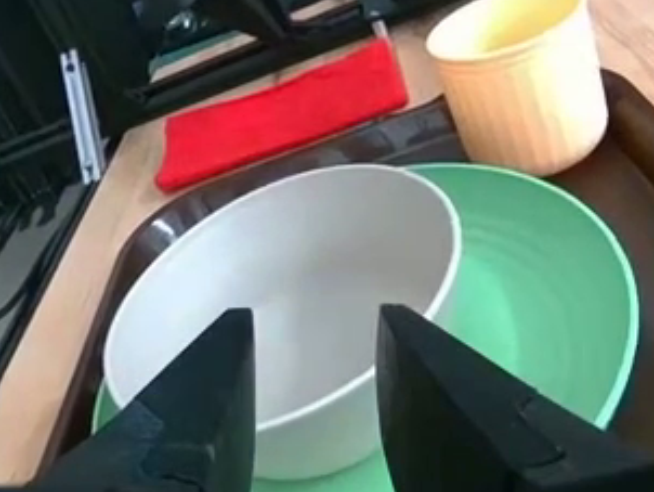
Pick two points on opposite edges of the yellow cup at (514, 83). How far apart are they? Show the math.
True size ≈ 8.0 cm
Edge pixels: (448, 97), (598, 67)
Apparent size = √((598 − 448)² + (97 − 67)²) = 153 px
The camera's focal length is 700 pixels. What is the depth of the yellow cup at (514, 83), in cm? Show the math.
Depth = focal length × true size ÷ apparent size = 700 × 8.0 ÷ 153 = 36.6 cm
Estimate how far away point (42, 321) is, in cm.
53.5
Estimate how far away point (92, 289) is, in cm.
54.1
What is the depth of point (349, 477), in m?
0.30
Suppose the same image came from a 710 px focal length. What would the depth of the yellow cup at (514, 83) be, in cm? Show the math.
Depth = focal length × true size ÷ apparent size = 710 × 8.0 ÷ 153 = 37.1 cm
